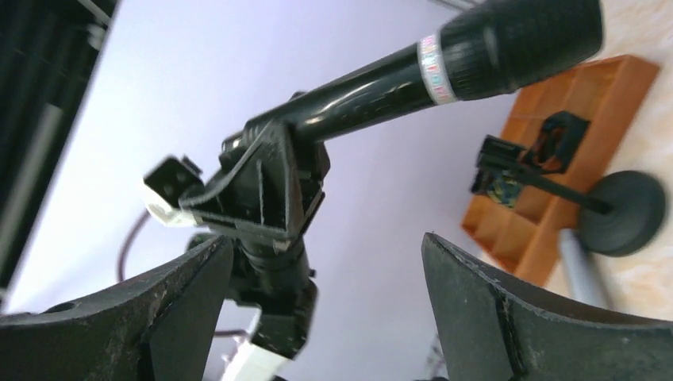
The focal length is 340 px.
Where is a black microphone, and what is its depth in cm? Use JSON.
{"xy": [513, 41], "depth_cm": 13.9}
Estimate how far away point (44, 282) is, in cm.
74.2
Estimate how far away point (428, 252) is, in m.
0.14
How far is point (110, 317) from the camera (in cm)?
6.7
